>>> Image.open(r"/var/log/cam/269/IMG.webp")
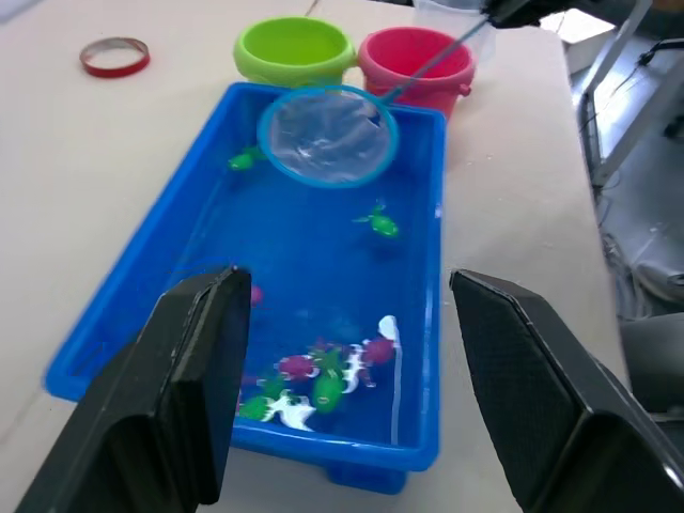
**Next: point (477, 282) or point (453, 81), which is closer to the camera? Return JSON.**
{"result": "point (477, 282)"}

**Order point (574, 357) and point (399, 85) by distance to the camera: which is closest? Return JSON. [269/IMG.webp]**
{"result": "point (574, 357)"}

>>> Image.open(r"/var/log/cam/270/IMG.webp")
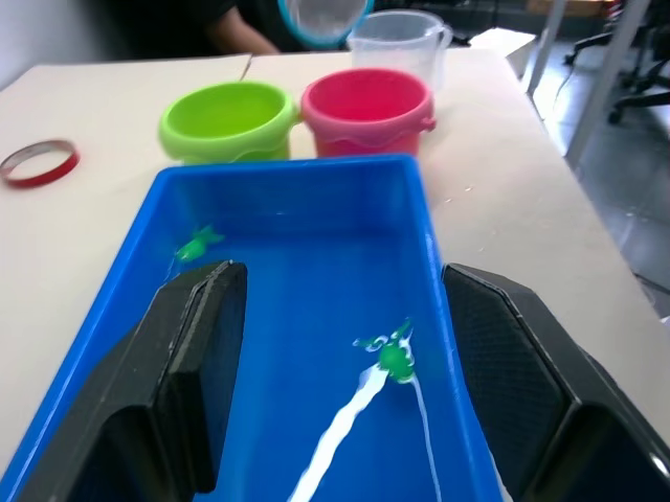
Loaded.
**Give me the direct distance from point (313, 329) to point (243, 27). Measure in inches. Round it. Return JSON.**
{"result_in": 33}

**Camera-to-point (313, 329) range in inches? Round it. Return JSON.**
{"result_in": 11}

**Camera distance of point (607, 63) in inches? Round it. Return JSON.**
{"result_in": 45}

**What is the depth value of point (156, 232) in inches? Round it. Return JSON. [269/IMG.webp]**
{"result_in": 11}

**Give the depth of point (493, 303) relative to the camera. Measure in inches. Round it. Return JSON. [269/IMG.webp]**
{"result_in": 3}

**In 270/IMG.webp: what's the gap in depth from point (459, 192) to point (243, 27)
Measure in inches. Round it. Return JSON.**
{"result_in": 20}

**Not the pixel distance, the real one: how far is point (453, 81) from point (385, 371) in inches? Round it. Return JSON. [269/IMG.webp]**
{"result_in": 10}

